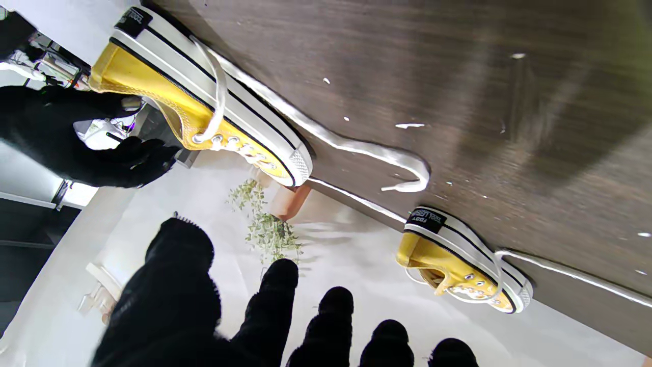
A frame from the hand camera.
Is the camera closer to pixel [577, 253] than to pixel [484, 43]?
no
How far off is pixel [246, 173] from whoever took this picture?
74.7cm
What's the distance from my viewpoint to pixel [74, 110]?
24.4cm
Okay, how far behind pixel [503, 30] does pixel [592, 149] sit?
2.2cm
